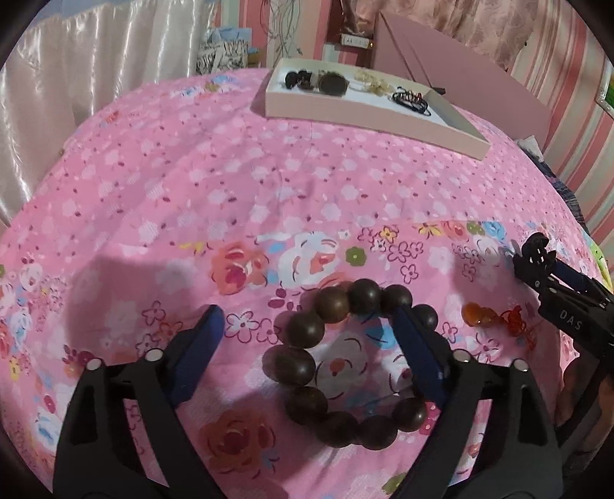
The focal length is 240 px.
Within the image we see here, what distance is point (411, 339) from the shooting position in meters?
0.086

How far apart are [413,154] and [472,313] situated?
0.612ft

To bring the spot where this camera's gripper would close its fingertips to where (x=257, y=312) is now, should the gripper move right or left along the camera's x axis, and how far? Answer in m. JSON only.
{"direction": "left", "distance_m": 0.026}

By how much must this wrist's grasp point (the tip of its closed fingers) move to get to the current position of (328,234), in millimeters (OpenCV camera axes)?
(15, -42, 26)

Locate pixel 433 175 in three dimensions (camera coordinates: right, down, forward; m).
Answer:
(0.136, -0.075, 0.221)

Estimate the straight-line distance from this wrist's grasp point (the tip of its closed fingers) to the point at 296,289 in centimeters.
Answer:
1.1

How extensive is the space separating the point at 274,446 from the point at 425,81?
4.870ft

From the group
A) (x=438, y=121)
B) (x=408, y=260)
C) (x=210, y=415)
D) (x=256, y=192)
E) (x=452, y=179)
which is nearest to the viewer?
(x=210, y=415)

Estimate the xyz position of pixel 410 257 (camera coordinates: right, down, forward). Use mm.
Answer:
(71, 8, 153)

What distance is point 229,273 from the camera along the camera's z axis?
13.1 cm

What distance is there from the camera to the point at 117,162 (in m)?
0.162

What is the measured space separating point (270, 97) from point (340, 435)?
29.3 cm

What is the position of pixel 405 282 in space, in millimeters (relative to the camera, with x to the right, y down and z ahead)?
(63, 24, 141)

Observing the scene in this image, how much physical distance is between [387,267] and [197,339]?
0.118m

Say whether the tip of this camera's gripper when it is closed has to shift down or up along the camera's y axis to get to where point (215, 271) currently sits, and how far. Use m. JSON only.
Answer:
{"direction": "up", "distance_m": 0.019}

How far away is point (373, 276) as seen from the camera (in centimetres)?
14.2

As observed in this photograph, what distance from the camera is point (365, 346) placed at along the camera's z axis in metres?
0.116

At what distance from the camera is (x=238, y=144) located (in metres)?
0.207

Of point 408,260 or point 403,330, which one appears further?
point 408,260

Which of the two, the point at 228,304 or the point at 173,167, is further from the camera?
the point at 173,167

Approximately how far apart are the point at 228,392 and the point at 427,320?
106mm

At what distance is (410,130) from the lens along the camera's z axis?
255 mm

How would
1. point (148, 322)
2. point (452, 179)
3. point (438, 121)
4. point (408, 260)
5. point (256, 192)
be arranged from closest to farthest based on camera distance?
point (148, 322)
point (408, 260)
point (256, 192)
point (452, 179)
point (438, 121)

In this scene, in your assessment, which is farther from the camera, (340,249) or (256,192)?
(256,192)

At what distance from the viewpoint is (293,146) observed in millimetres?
215

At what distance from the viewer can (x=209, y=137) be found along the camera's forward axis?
0.206m

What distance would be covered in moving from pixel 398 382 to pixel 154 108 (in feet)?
1.290
